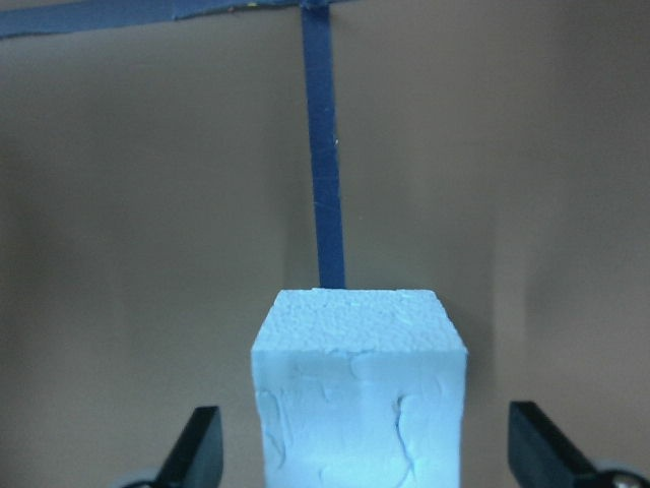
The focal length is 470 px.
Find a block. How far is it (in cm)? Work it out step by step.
Pixel: (360, 368)
Endpoints: (255, 388), (463, 388)
Apparent size = 463 − 255 = 208 px
Actual size ≈ 5.5 cm
Depth = focal length × actual size / apparent size = 470 × 5.5 / 208 = 12.4 cm
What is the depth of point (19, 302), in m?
0.19
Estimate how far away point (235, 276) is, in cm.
18.4
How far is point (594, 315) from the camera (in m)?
0.18
